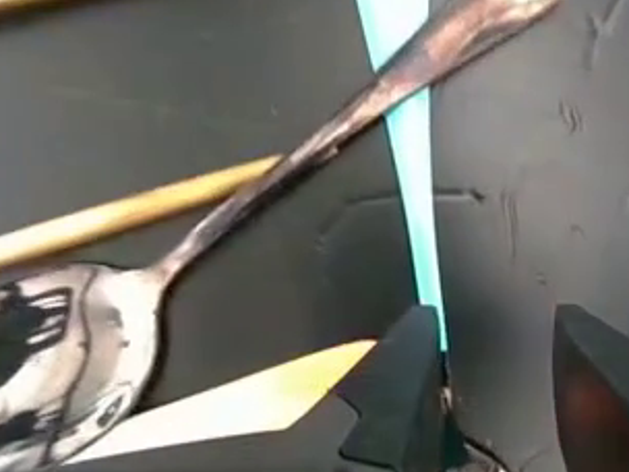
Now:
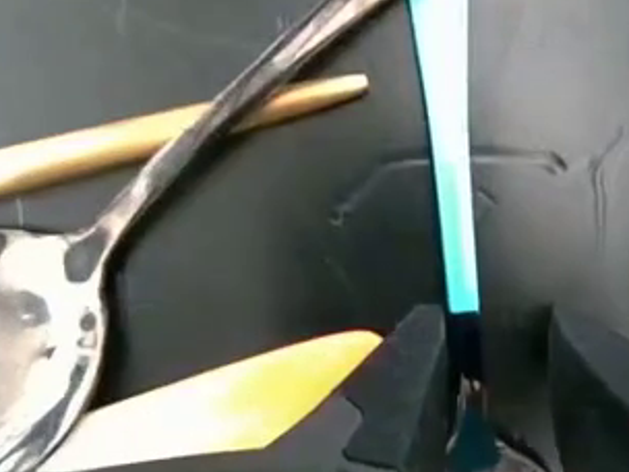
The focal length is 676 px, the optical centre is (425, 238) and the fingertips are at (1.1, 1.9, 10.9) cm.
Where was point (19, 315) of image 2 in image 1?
[105, 321]
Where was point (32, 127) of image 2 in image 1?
[100, 194]
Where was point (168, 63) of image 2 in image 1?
[202, 140]
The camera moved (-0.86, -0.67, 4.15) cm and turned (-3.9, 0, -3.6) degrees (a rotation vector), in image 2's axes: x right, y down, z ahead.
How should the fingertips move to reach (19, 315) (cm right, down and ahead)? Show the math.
Match in image 1: (105, 321)
Lens distortion: small
Without the rotation = (105, 321) rotated by (3.9, 0, 3.6) degrees = (103, 255)
Shift in x = 103 - 19 = 84 px
Pixels from centre = 103 - 425 = -322 px
Depth = (focal length * move right - pixels from centre * move ahead) / shift = (676 * (-0.86) - (-322) * 4.15) / 84 = (-581.36 - (-1336.3)) / 84 = 754.94 / 84 = 9.0 cm
Right of the camera = (x - centre x) * depth / focal length = (19 - 425) * 9.0 / 676 = -5.4 cm
Down from the camera = (y - centre y) * depth / focal length = (315 - 238) * 9.0 / 676 = 1.0 cm
From the fingertips = (right, down, depth) - fingertips = (-5.4, 1.0, 9.0) - (1.1, 1.9, 10.9) = (-6.5, -0.9, -1.9) cm
Between the fingers? no
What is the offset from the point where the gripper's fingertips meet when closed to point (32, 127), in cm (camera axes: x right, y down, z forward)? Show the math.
Match in image 1: (100, 194)
Lens distortion: small
Without the rotation = (100, 194) rotated by (3.9, 0, 3.6) degrees = (102, 127)
Shift in x = 102 - 32 = 70 px
Pixels from centre = 102 - 425 = -323 px
Depth = (focal length * move right - pixels from centre * move ahead) / shift = (676 * (-0.86) - (-323) * 4.15) / 70 = (-581.36 - (-1340.45)) / 70 = 759.09 / 70 = 10.8 cm
Right of the camera = (x - centre x) * depth / focal length = (32 - 425) * 10.8 / 676 = -6.3 cm
Down from the camera = (y - centre y) * depth / focal length = (127 - 238) * 10.8 / 676 = -1.8 cm
From the fingertips = (right, down, depth) - fingertips = (-6.3, -1.8, 10.8) - (1.1, 1.9, 10.9) = (-7.4, -3.7, -0.1) cm
Between the fingers? no
